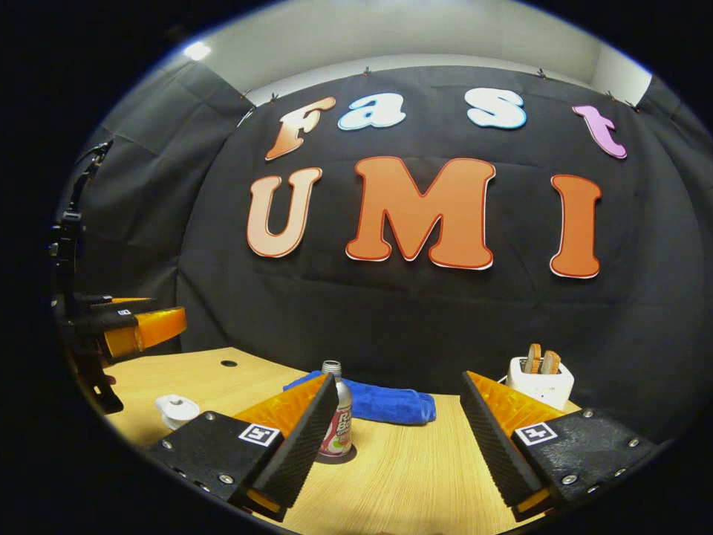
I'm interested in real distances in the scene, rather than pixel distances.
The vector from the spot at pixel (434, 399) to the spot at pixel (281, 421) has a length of 0.56 m.
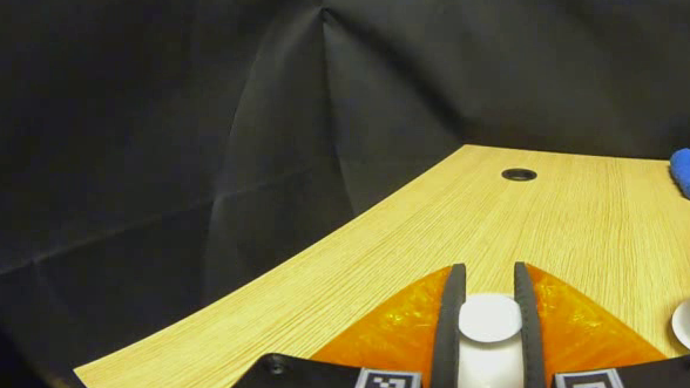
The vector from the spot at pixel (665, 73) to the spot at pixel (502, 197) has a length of 0.36 m.
